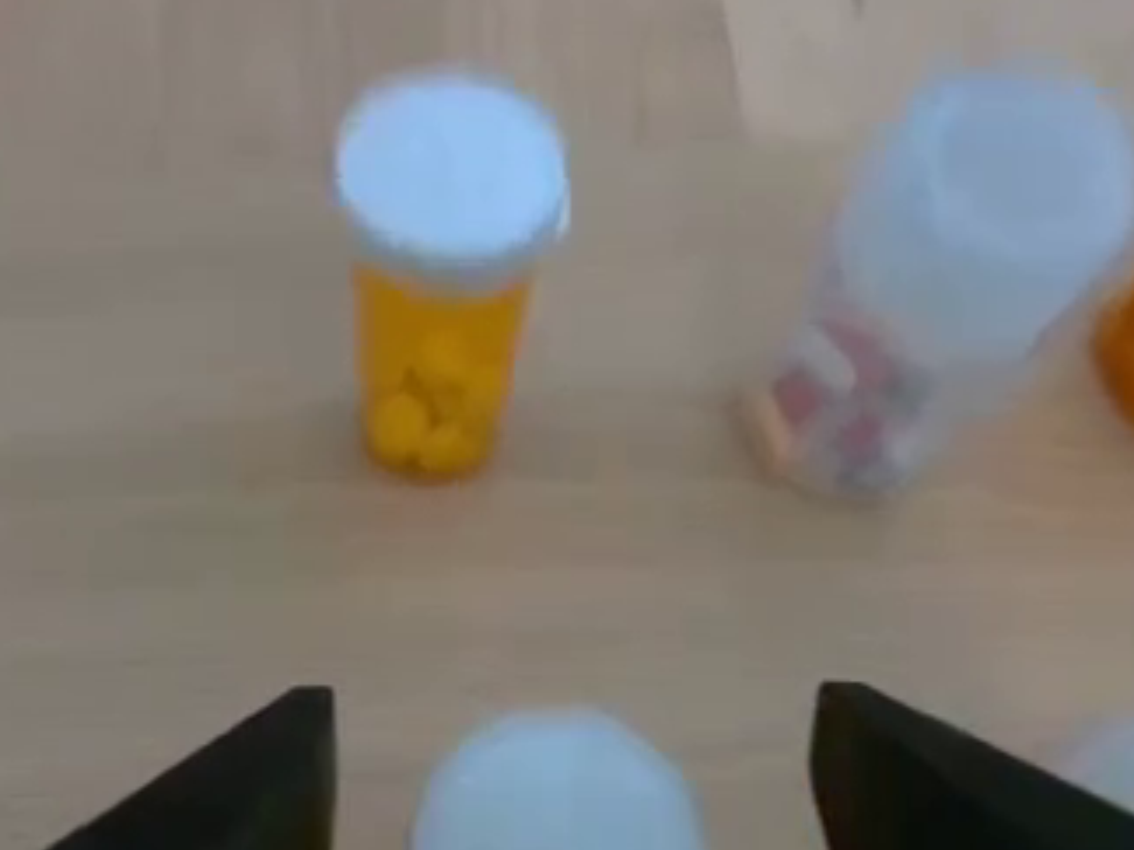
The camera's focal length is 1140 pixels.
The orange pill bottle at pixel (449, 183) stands 6 centimeters high.
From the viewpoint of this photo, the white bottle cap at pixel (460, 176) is 13 centimeters away.
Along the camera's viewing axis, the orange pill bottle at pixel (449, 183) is 13 centimeters out.
